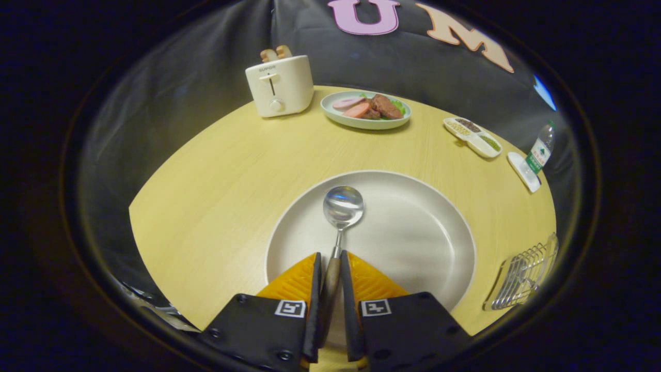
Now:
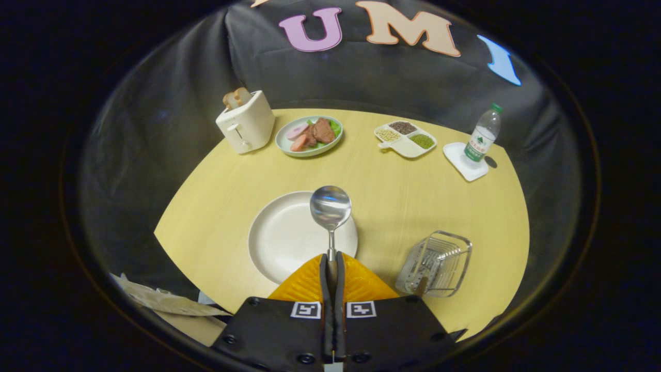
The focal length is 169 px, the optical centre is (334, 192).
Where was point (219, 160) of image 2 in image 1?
[233, 125]
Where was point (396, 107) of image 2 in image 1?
[449, 107]
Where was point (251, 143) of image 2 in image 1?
[285, 104]
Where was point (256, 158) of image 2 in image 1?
[287, 124]
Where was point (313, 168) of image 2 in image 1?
[375, 144]
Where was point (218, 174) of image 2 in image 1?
[227, 140]
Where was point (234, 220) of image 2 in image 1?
[237, 205]
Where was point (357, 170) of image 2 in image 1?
[438, 159]
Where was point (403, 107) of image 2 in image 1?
[456, 108]
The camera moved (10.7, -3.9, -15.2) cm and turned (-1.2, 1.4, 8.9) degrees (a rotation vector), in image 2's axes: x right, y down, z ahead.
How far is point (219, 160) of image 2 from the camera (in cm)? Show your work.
Same point in image 1: (233, 125)
Lens distortion: too large to triangulate
Depth by eye ≈ 51.6 cm
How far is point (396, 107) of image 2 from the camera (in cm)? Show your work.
Same point in image 1: (449, 107)
Lens distortion: too large to triangulate
Depth by eye ≈ 57.7 cm
